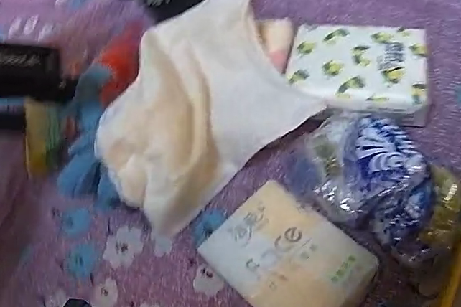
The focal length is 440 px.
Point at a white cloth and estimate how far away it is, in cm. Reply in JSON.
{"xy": [208, 100], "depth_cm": 22.4}
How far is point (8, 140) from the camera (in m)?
0.311
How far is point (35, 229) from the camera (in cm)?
25.8
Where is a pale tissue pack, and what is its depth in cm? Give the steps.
Pixel: (288, 260)
Endpoints: (251, 305), (329, 220)
Apparent span = √((329 - 251)² + (305 - 220)²) = 115 px
Physical span ≈ 4.9 cm
Distance = focal length · physical span / apparent span = 440 · 4.9 / 115 = 18.7 cm
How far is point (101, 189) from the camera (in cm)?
21.2
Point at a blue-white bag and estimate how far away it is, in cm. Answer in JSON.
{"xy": [371, 150], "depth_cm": 18.1}
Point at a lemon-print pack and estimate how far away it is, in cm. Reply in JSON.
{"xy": [359, 68], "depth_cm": 20.8}
